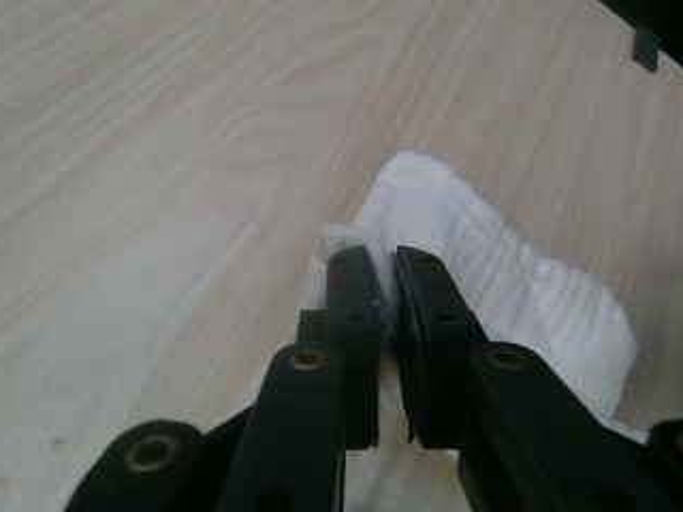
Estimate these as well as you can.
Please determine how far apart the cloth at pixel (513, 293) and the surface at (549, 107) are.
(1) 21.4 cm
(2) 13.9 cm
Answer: (2) 13.9 cm
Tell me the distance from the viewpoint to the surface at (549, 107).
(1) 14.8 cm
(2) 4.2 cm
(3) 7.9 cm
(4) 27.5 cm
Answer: (4) 27.5 cm
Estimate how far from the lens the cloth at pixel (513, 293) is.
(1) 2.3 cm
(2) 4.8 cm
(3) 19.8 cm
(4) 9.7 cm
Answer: (3) 19.8 cm
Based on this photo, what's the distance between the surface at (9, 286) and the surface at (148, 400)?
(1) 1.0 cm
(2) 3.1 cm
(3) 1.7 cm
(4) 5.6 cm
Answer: (4) 5.6 cm
